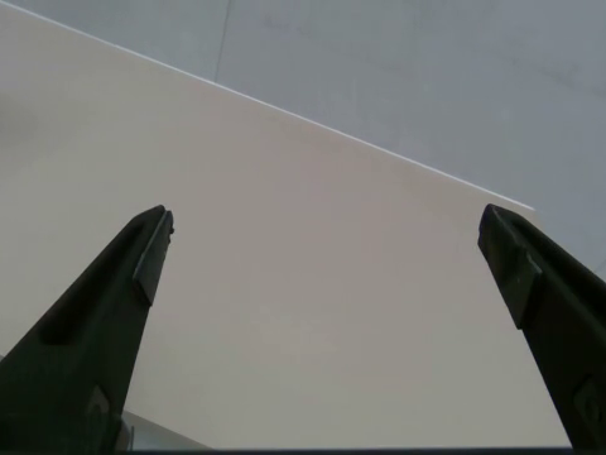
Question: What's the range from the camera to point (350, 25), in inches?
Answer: Somewhere near 25.1 inches.

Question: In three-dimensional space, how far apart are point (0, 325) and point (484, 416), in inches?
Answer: It's about 14.2 inches.

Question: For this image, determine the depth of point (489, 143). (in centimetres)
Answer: 67.9 centimetres, roughly.

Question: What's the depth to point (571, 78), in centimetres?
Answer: Around 60.0 centimetres.

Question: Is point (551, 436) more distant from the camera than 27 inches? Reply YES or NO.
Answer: NO

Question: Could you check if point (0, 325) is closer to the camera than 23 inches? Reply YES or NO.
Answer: YES

